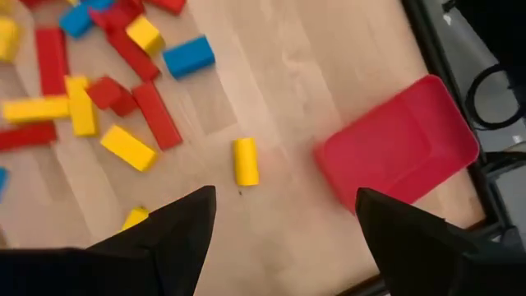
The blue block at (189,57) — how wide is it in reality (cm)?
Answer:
3.5 centimetres.
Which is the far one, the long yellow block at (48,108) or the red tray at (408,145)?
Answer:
The red tray.
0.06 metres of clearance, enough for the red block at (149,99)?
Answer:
Yes.
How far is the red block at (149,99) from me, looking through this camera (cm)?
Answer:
34.6 centimetres.
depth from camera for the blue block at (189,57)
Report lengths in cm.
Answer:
33.7 centimetres.
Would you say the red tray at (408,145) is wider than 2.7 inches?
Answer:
Yes.
